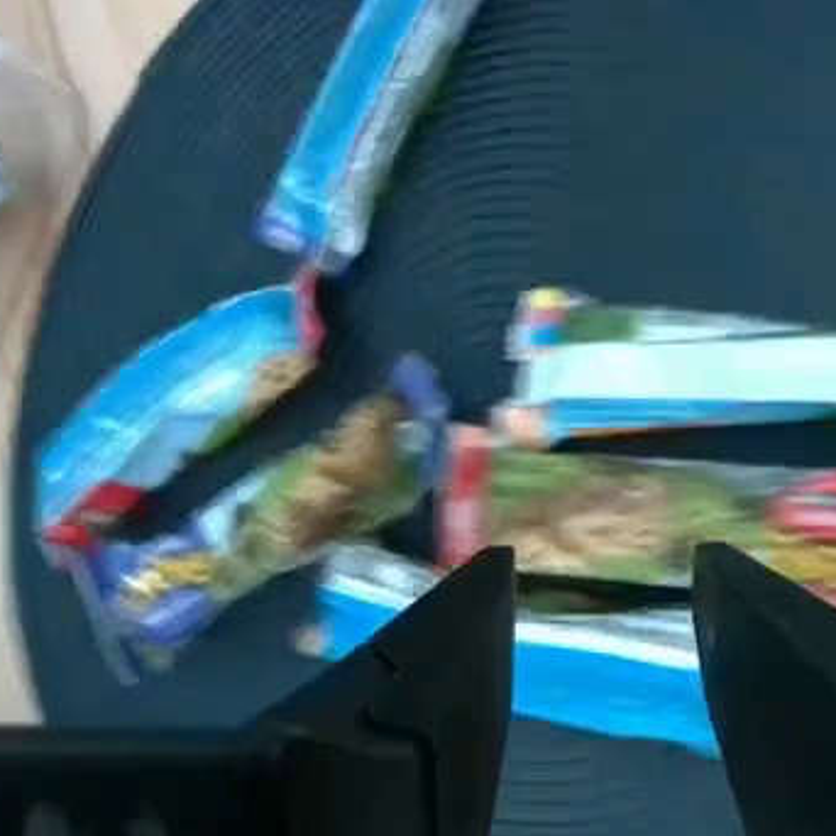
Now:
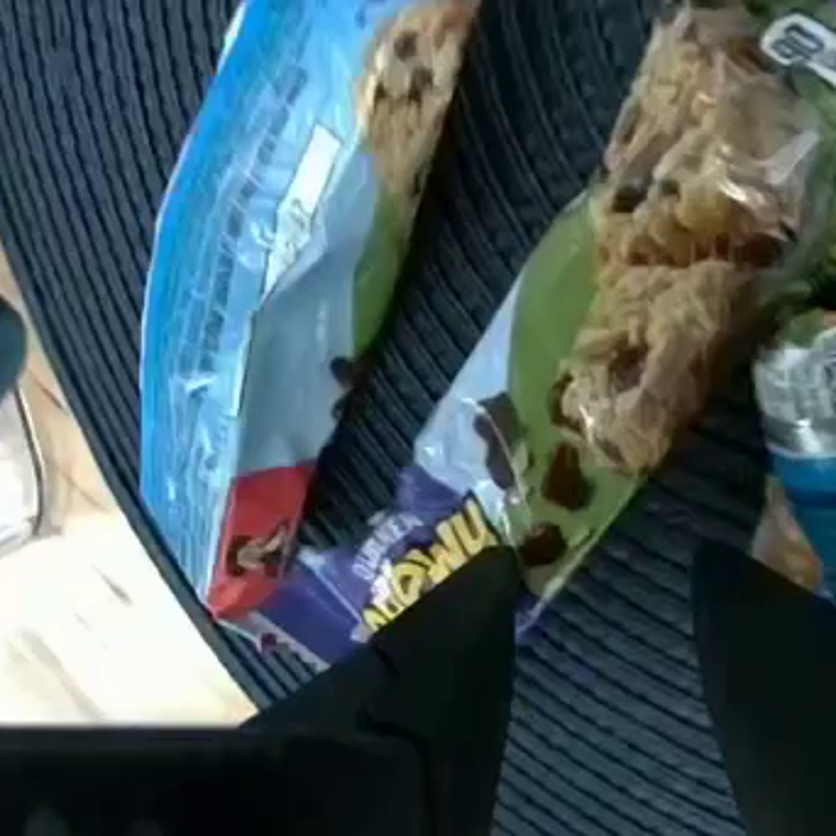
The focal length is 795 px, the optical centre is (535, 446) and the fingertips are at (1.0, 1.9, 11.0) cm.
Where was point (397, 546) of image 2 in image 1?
[165, 552]
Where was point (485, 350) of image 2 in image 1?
[252, 488]
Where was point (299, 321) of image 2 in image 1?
[183, 430]
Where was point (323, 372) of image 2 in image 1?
[179, 456]
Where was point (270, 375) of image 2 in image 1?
[154, 444]
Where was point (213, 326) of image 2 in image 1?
[141, 409]
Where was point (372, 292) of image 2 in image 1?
[221, 433]
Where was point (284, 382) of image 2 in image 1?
[158, 450]
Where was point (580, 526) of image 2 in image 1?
[248, 572]
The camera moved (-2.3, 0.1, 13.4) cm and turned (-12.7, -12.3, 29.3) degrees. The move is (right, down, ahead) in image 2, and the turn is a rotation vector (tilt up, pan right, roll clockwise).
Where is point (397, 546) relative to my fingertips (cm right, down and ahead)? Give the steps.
Same point in image 1: (165, 552)
Lens distortion: too large to triangulate
Depth by eye ≈ 12.0 cm
Right of the camera = (x − centre x) × depth / focal length = (397 − 535) × 12.0 / 795 = -2.1 cm
Down from the camera = (y − centre y) × depth / focal length = (546 − 446) × 12.0 / 795 = 1.5 cm
Offset = (right, down, depth) − fingertips = (-2.1, 1.5, 12.0) − (1.0, 1.9, 11.0) = (-3.1, -0.4, 1.0) cm
Would closing now pinch that exact spot? maybe
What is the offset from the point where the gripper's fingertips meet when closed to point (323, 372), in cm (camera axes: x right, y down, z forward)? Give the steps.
Same point in image 1: (179, 456)
Lens distortion: too large to triangulate
Depth by eye ≈ 11.9 cm
Right of the camera = (x − centre x) × depth / focal length = (323 − 535) × 11.9 / 795 = -3.2 cm
Down from the camera = (y − centre y) × depth / focal length = (372 − 446) × 11.9 / 795 = -1.1 cm
Offset = (right, down, depth) − fingertips = (-3.2, -1.1, 11.9) − (1.0, 1.9, 11.0) = (-4.2, -3.0, 0.9) cm
Would closing now pinch that exact spot? no
